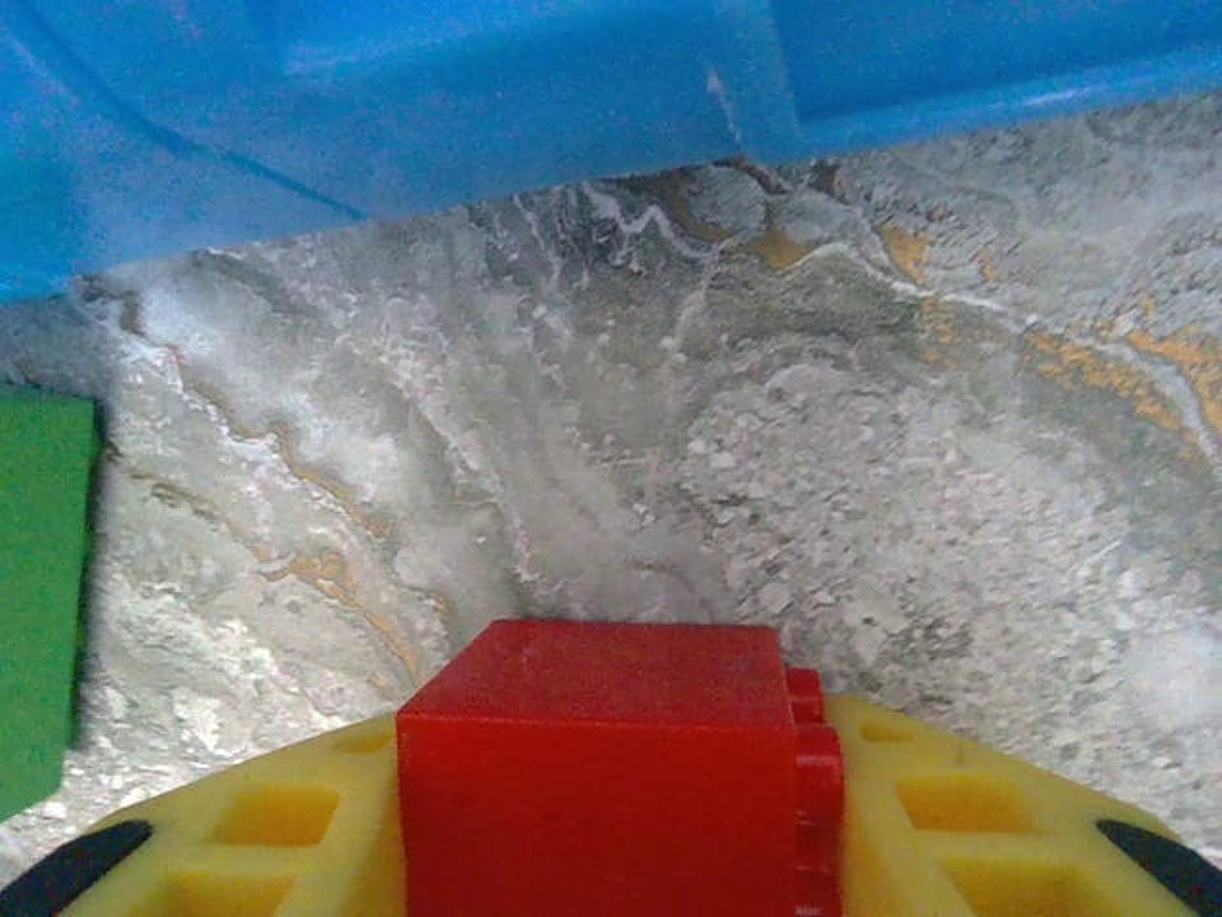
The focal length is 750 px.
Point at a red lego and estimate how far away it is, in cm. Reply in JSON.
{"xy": [596, 768], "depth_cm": 7.0}
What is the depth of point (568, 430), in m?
0.10
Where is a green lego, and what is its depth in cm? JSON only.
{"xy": [48, 434], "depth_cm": 10.8}
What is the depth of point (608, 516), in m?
0.10
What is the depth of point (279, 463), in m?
0.11
